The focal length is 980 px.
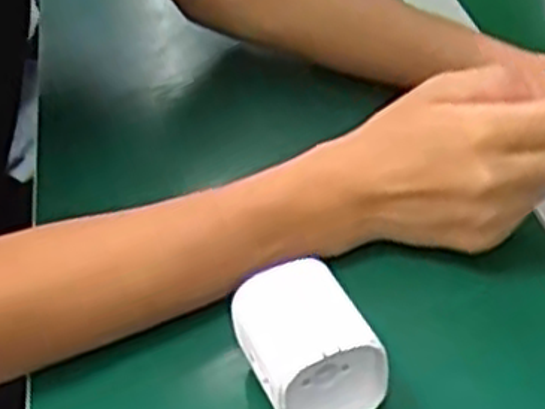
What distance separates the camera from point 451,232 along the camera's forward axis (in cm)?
53.4

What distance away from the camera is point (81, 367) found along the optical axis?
51.3 cm

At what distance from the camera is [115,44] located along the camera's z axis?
2.773 feet

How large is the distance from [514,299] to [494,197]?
0.187 feet

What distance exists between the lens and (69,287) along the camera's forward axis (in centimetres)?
48.6

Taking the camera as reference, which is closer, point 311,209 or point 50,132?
point 311,209

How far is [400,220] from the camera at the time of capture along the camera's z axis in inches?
21.30

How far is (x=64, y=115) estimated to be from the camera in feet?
2.654

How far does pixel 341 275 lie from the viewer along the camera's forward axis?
54.1 centimetres

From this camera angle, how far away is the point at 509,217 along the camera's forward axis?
1.749ft

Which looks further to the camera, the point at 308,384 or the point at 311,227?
the point at 311,227

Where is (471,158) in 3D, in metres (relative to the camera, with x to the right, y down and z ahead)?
(0.101, -0.023, 0.503)

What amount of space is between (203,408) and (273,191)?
12.3 cm

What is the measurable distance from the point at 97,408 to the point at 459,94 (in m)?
0.245

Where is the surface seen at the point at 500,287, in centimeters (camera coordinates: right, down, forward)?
(12.3, 4.5, 53.3)

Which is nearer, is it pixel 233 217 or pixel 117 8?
pixel 233 217

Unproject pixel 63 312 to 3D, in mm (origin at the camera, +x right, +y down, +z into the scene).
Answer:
(-106, 55, 493)

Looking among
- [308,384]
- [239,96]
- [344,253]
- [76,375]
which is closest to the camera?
[308,384]

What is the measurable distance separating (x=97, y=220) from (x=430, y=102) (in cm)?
18.9

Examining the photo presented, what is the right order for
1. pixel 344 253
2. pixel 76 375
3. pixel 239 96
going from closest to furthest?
pixel 76 375 < pixel 344 253 < pixel 239 96

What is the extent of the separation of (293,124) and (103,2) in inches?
7.25

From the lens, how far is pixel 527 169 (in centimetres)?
51.0

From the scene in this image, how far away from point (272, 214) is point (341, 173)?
0.043 m
